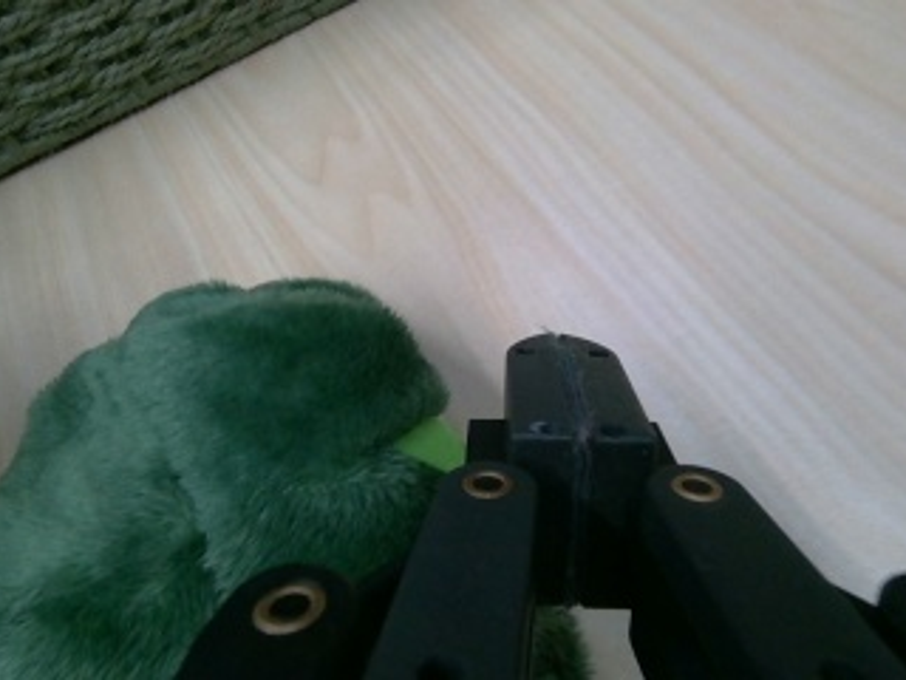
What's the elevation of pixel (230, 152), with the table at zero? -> 0 millimeters
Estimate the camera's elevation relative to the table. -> 161 millimeters
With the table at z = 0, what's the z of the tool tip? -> 58 millimeters
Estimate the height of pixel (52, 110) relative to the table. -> 18 millimeters
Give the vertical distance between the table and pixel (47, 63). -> 33 millimeters
